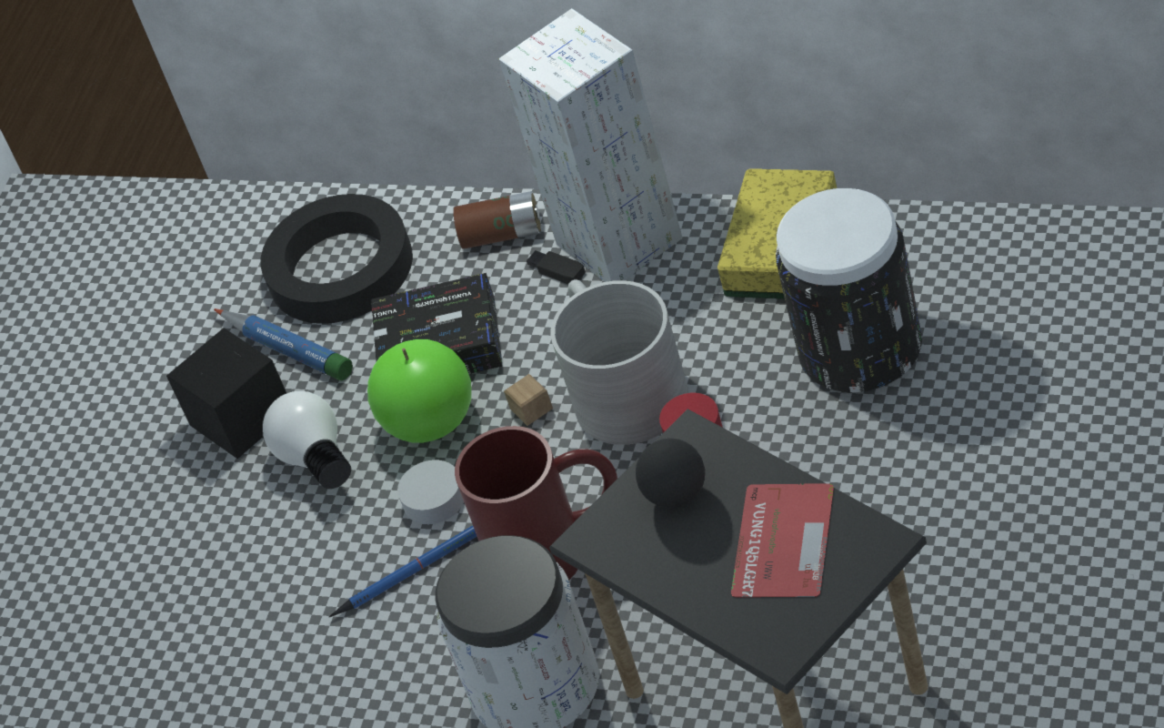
As far as I can tell, the plug @ 556,267 is 2.1 m from the camera.
The distance from the camera to the bulb @ 306,437 comes out to 2.0 m.
As the crow flies, the jar @ 847,290 to the plug @ 556,267 is 0.3 m.
The image puts the surface at 22,624 at a depth of 2.0 m.
Measured from the camera, the cube @ 528,399 is 2.0 m away.
The depth of the jar @ 847,290 is 1.9 m.
The estimated distance from the cube @ 528,399 to the surface at 22,624 is 0.4 m.
